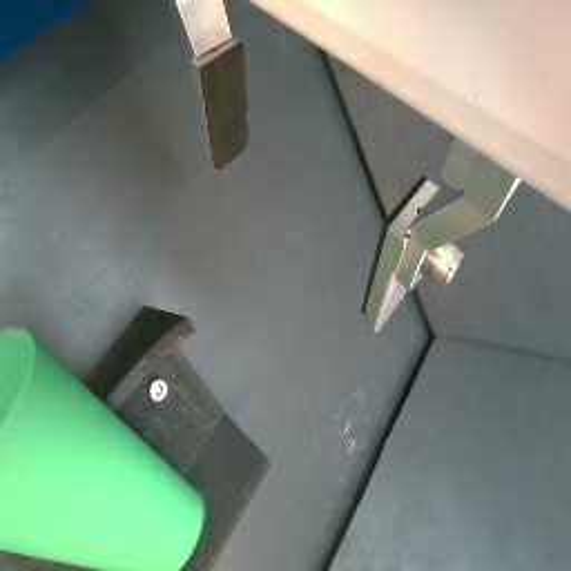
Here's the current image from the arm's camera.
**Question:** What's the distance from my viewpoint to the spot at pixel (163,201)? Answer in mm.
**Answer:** 222 mm

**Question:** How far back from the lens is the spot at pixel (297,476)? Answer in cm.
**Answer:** 28.5 cm

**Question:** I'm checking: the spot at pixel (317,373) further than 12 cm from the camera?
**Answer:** Yep

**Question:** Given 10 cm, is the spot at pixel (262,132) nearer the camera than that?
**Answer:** Nope

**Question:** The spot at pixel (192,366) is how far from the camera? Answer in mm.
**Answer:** 234 mm

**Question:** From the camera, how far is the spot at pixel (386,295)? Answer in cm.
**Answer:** 11.5 cm

